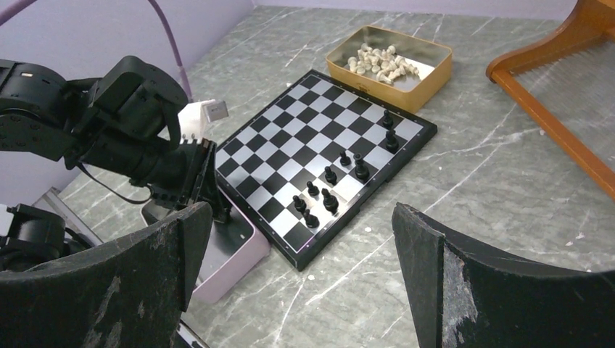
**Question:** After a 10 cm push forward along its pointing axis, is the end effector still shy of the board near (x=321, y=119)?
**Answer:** yes

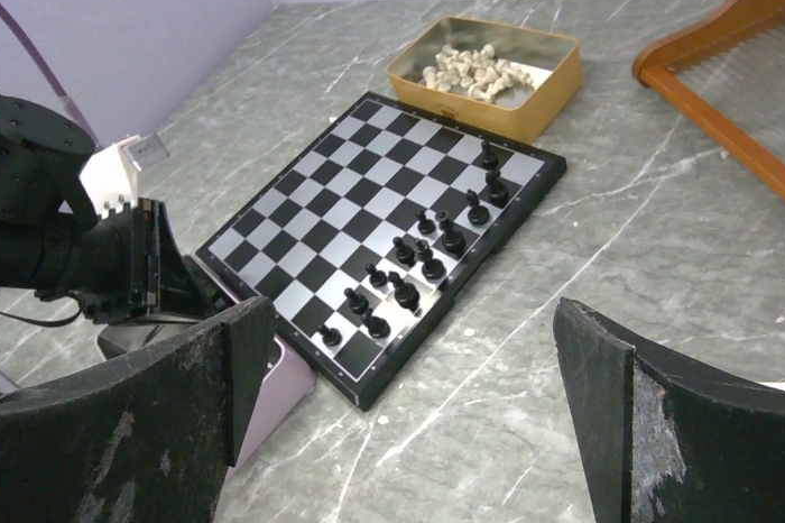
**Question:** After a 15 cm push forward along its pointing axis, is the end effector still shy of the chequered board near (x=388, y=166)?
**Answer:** yes

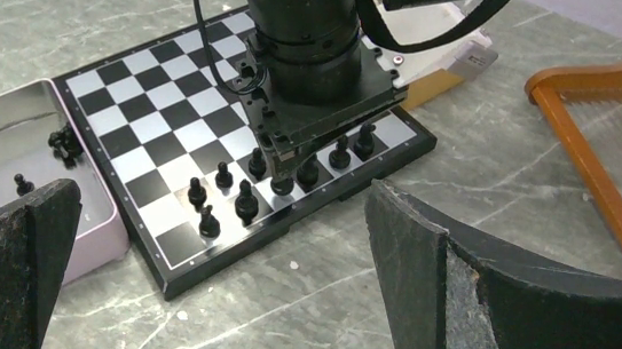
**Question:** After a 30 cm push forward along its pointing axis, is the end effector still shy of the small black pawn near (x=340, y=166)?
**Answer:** no

